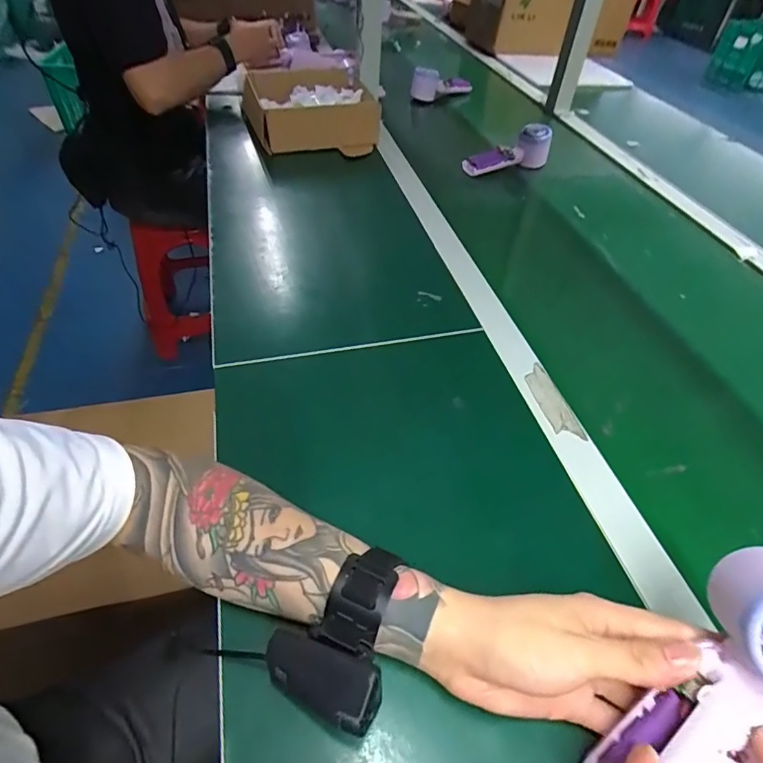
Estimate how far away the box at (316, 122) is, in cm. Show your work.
Edge pixels: (242, 110), (381, 110)
True span ≈ 26.0 cm
Apparent span = 381 - 242 = 139 px
Focal length ≈ 480 px
Distance = focal length * true span / apparent span = 480 * 26.0 / 139 = 89.8 cm
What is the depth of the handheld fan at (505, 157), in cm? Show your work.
Edge pixels: (466, 174), (551, 128)
True span ≈ 16.8 cm
Apparent span = sqrt((551 - 466)^2 + (174 - 128)^2) = 97 px
Distance = focal length * true span / apparent span = 480 * 16.8 / 97 = 83.1 cm
